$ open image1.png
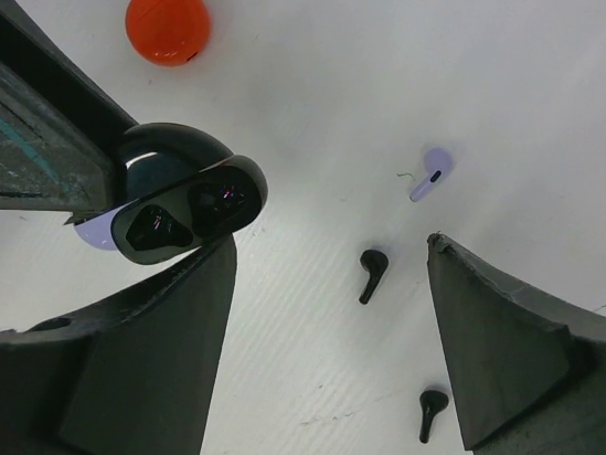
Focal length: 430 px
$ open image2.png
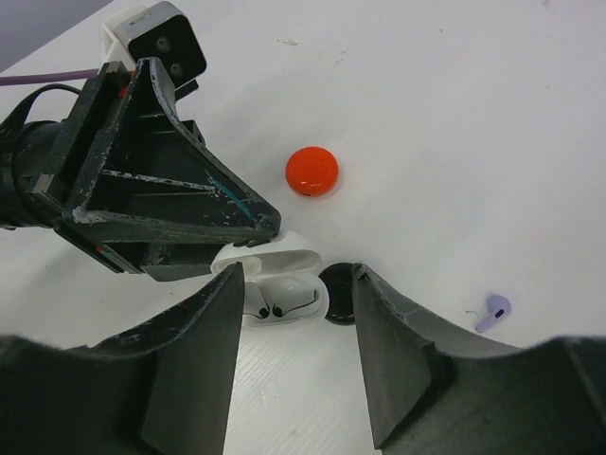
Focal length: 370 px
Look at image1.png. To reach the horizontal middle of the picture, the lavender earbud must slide left.
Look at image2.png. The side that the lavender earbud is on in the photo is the right.
